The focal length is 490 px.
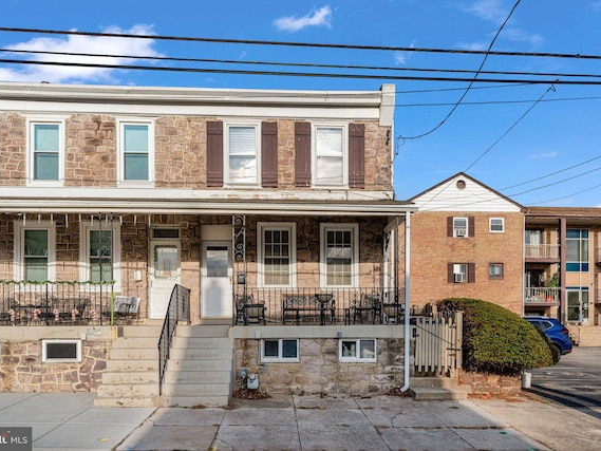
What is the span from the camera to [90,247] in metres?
12.3

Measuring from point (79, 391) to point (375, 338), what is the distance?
21.2 feet

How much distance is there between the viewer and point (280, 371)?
10.6 metres

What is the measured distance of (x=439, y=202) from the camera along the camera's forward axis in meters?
26.9

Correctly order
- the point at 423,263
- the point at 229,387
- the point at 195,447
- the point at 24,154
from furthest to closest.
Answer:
the point at 423,263, the point at 24,154, the point at 229,387, the point at 195,447

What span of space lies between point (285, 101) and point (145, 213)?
15.1 ft

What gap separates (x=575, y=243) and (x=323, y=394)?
82.8 feet

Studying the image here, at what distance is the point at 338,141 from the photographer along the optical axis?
12.9 meters

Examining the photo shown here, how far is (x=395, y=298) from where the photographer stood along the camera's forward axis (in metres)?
11.4

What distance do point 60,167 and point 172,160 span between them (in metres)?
2.79

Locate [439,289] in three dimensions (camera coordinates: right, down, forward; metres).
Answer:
(7.62, 3.52, 26.57)

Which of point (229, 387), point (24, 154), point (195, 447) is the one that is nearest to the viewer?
point (195, 447)

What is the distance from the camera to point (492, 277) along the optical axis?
2680 cm

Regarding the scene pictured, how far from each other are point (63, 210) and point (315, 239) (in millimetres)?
5975

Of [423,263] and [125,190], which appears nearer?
[125,190]

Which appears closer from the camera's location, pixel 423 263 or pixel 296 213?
pixel 296 213

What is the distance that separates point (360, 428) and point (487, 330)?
4.08m

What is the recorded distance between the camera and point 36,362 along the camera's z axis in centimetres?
1026

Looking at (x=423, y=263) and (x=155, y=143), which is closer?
(x=155, y=143)

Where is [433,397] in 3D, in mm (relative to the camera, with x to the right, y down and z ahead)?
(2765, 3577, 10100)

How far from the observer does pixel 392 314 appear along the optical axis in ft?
38.4

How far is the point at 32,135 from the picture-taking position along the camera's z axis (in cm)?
1223

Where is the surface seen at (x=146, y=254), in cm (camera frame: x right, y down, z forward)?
(-391, 72, 1227)
